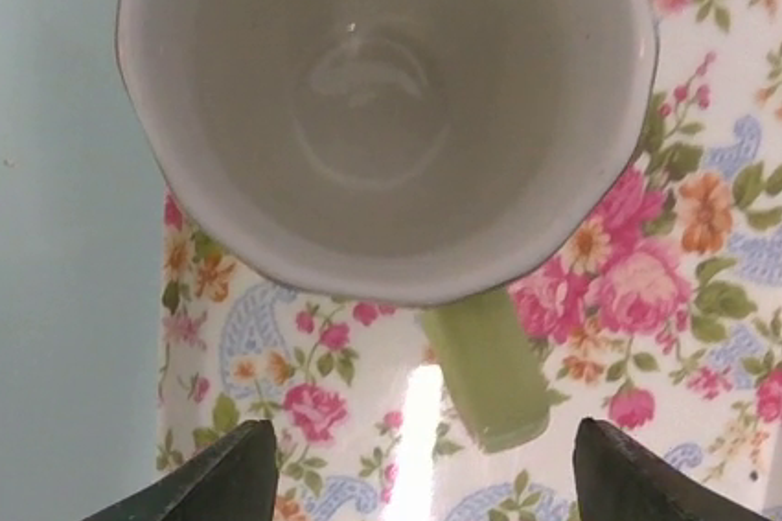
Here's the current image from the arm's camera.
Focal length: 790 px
With the camera turning leftward, would whatever is at the centre of the current view leave the shot later or earlier than the floral tray near (x=689, y=310)?
A. earlier
B. later

B. later

Which way should the floral tray near (x=689, y=310) slide to reach the farther side edge of the photo, right or left?
A. right
B. left

B. left

